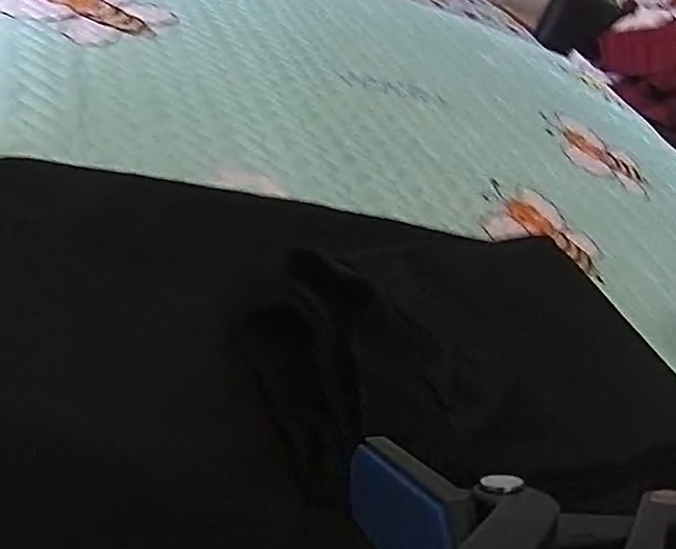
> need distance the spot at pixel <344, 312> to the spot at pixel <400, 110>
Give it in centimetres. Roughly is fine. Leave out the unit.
36
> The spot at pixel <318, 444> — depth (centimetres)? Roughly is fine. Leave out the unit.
27
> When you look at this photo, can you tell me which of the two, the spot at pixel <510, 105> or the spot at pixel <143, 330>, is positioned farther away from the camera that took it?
spot at pixel <510, 105>
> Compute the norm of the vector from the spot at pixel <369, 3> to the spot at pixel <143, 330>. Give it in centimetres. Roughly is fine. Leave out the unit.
80
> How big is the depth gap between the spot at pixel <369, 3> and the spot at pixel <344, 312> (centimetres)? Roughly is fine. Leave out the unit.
64
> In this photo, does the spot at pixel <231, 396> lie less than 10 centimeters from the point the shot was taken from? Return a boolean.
false
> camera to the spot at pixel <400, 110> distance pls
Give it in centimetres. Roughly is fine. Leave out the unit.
64
